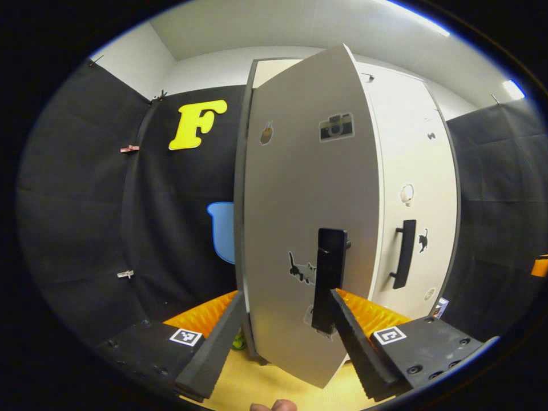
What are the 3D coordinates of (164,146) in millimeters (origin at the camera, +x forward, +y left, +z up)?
(821, 603, 365)

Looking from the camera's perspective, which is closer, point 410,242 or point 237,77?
point 410,242

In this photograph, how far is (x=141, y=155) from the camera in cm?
78.6

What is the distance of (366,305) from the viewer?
0.323ft

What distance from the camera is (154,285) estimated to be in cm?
76.5

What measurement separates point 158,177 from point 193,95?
0.596m

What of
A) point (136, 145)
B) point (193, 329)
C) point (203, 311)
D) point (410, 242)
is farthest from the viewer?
point (136, 145)

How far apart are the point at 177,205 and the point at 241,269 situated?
0.634 meters

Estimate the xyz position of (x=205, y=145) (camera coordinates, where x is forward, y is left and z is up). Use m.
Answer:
(0.835, 0.352, 0.341)

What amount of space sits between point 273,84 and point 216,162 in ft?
1.899

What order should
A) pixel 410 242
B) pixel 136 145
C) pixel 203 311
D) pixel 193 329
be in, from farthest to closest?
1. pixel 136 145
2. pixel 410 242
3. pixel 203 311
4. pixel 193 329

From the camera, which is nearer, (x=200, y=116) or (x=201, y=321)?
(x=201, y=321)

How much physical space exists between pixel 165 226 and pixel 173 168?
34.0 cm

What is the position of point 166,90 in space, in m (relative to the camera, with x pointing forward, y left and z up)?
(0.851, 0.765, 0.900)

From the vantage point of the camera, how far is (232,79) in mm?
851

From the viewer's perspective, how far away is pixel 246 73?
33.42 inches

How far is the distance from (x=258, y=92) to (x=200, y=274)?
91.6cm

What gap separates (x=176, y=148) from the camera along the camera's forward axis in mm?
826

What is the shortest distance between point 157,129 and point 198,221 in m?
0.658

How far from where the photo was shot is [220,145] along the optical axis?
2.739ft

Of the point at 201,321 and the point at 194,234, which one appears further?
the point at 194,234

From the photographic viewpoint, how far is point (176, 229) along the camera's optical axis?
0.824 meters

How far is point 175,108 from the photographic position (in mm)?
832
